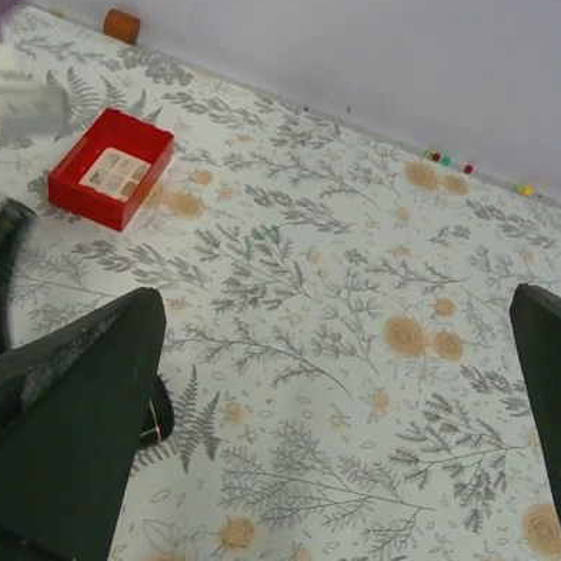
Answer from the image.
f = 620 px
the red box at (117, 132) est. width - 7 centimeters
